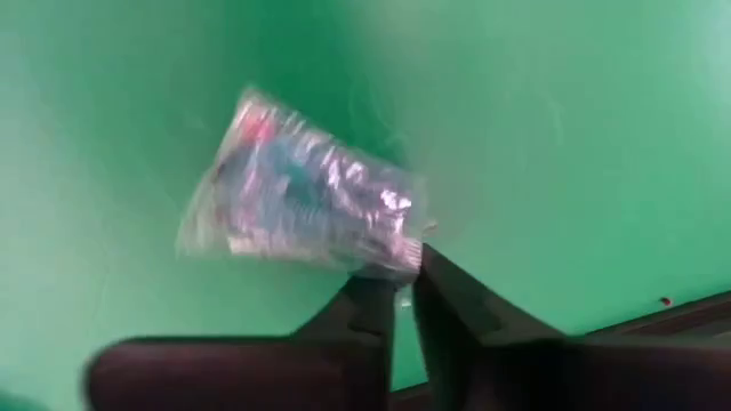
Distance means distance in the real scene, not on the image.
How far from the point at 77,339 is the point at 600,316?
0.197m

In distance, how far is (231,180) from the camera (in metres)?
0.095

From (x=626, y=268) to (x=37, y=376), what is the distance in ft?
0.691

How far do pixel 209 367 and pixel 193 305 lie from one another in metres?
0.091

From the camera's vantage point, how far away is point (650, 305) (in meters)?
0.163

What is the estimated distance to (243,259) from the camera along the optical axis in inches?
4.31

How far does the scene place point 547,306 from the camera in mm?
146

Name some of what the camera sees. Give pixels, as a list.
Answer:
- small clear-wrapped candy (304, 187)

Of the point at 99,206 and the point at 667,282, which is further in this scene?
the point at 667,282

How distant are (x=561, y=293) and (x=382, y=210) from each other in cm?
9.2

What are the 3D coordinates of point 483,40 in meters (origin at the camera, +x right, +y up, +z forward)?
(0.028, 0.039, 0.088)

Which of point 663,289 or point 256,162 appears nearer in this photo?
point 256,162

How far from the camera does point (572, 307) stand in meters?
0.151

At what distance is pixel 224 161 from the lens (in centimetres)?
9.2

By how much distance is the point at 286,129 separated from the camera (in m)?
0.091

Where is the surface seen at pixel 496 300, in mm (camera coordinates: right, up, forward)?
(25, -19, 71)

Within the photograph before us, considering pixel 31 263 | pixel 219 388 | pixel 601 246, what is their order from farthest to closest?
pixel 601 246 > pixel 31 263 > pixel 219 388

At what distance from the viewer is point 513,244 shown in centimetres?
12.5
